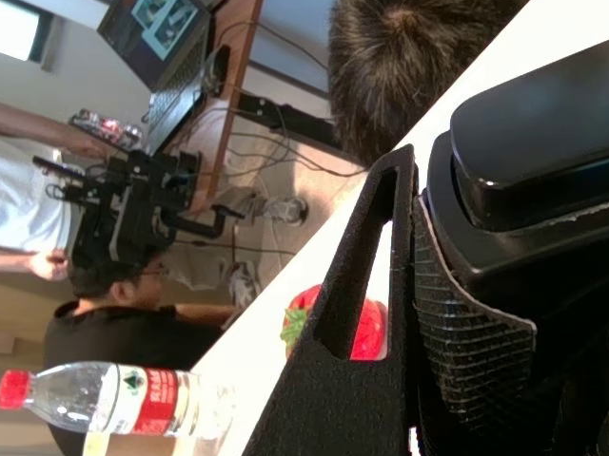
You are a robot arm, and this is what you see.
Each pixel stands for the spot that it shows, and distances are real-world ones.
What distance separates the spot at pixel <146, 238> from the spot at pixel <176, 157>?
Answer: Around 6.2 in
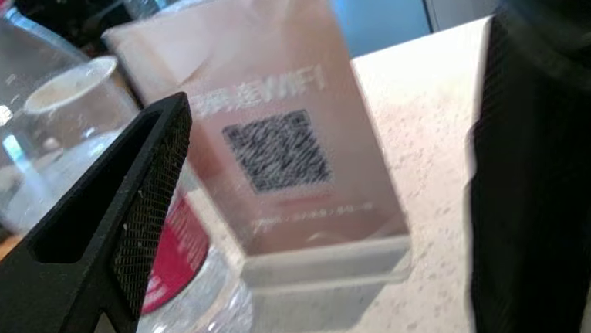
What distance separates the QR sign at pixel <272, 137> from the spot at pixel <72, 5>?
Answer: Around 40.9 in
